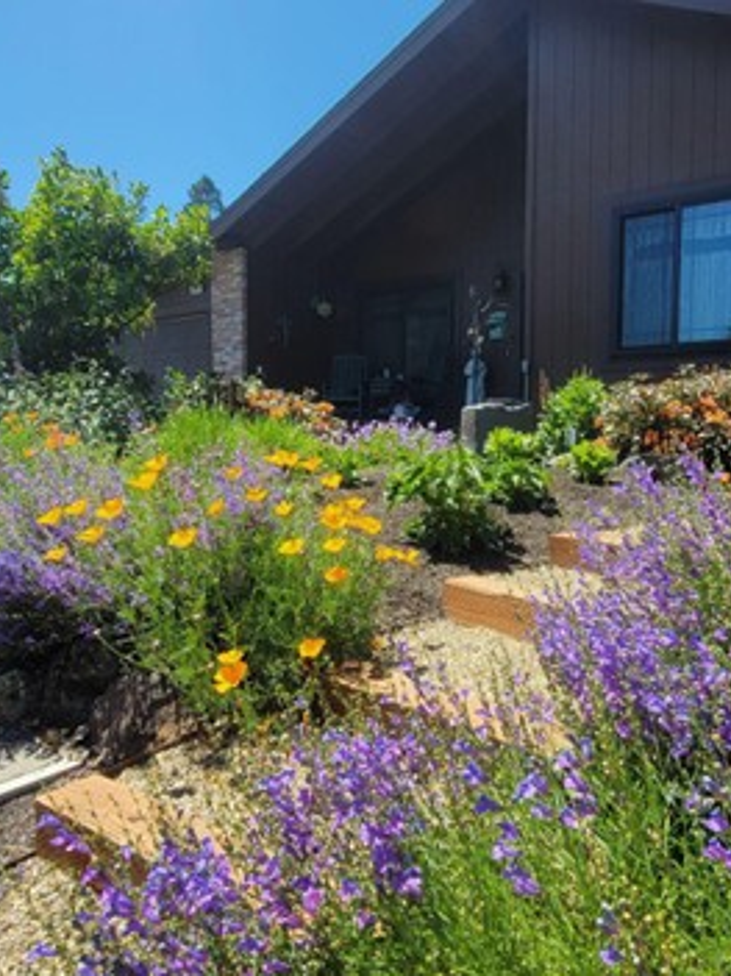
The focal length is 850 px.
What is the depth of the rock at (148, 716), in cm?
252.1
